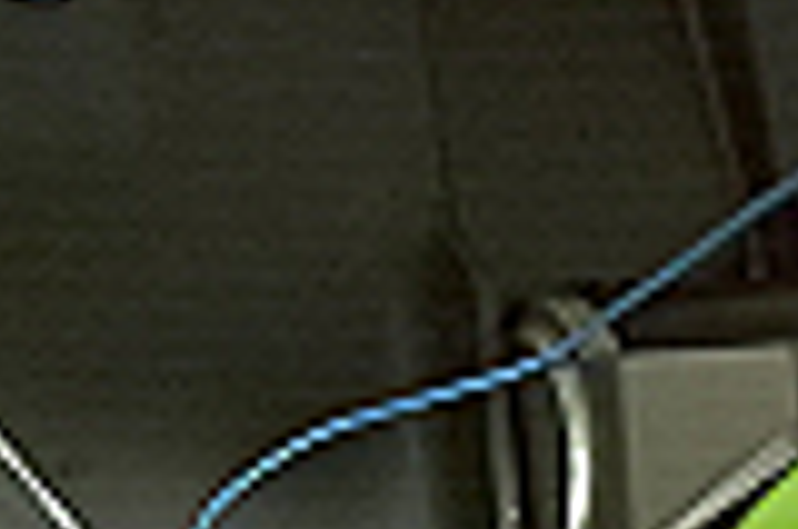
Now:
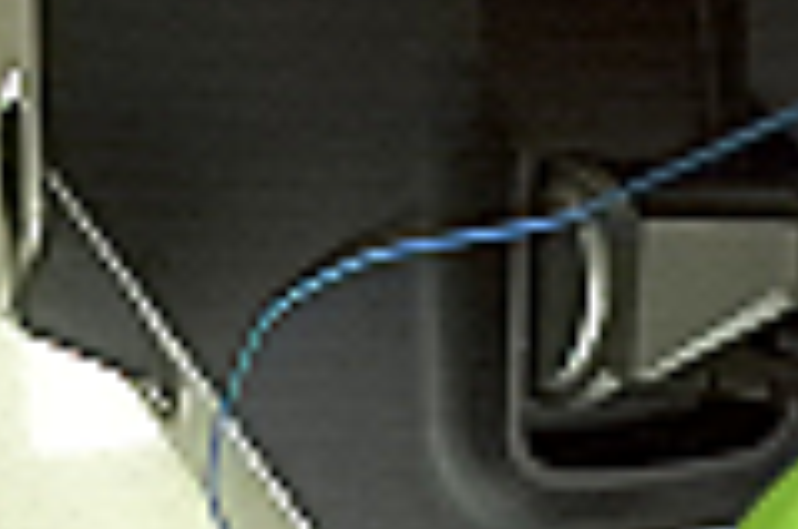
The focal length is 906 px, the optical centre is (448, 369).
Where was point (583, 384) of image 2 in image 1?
out of view
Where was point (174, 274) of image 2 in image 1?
[98, 475]
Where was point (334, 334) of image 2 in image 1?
[292, 520]
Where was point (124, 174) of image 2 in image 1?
[34, 376]
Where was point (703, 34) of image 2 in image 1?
[711, 129]
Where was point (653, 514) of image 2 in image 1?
out of view
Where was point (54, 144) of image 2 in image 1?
out of view
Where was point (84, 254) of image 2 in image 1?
out of view
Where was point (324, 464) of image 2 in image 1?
out of view
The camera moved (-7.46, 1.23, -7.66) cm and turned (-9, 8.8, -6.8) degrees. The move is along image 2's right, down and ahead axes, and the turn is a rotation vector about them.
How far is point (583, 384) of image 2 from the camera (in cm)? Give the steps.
Match in image 1: out of view, so can't triangulate
Depth ≈ 44.1 cm
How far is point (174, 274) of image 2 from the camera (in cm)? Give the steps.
Match in image 1: (98, 475)
Lens distortion: small
Without the rotation = (98, 475) rotated by (9, -8.8, 6.8) degrees = (-75, 281)
Shift in x = -75 - 174 = -249 px
Pixels from centre = -75 - 448 = -523 px
Depth = (focal length × move right - pixels from centre × move ahead) / shift = (906 × (-7.46) - (-523) × (-7.66)) / (-249) = (-6758.76 - 4006.18) / (-249) = -10764.94 / (-249) = 43.2 cm
